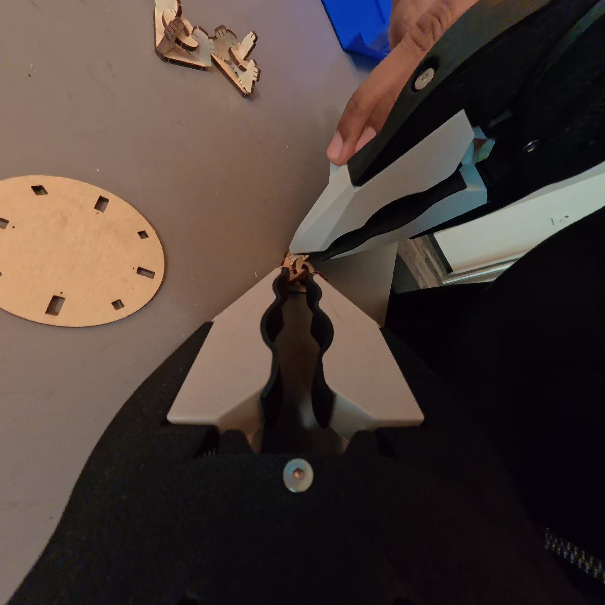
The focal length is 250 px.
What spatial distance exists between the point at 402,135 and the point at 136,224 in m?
0.105

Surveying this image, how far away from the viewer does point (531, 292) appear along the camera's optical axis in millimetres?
175

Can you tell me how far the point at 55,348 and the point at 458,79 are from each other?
144mm

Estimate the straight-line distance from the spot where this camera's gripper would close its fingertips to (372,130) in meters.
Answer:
0.080

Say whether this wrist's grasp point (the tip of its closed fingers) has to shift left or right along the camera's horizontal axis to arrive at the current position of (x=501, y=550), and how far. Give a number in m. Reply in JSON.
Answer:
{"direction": "right", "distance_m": 0.032}

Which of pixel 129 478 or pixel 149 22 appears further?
pixel 149 22

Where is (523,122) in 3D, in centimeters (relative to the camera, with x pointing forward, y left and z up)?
(8.3, -7.2, 5.8)

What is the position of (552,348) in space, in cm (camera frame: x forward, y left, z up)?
(15.1, -14.9, -2.8)

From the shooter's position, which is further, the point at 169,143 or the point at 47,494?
the point at 169,143

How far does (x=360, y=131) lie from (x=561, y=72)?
0.211 feet

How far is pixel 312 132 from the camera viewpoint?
22.1 centimetres

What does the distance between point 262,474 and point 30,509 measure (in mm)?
74

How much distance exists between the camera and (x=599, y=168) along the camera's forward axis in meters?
2.048

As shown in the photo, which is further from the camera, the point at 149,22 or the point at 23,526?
the point at 149,22

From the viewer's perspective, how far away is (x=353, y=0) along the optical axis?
0.282m

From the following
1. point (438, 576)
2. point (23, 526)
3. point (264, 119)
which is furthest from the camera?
point (264, 119)

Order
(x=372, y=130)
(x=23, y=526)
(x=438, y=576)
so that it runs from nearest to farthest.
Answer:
1. (x=438, y=576)
2. (x=23, y=526)
3. (x=372, y=130)

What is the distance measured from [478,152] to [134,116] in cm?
15.5

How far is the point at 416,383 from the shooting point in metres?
0.074

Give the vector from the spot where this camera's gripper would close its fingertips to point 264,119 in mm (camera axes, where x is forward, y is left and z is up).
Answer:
(26, 27, 114)

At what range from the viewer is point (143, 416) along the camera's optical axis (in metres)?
0.065

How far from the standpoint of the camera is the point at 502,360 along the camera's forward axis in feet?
0.566

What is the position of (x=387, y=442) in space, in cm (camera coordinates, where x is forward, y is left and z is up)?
(6.1, -2.0, -3.4)

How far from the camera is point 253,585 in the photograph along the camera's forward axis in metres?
0.038

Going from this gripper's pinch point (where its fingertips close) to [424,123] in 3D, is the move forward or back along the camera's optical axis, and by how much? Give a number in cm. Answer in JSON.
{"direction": "back", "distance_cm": 7.2}

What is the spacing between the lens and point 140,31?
12.5 cm

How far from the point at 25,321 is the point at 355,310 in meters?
0.109
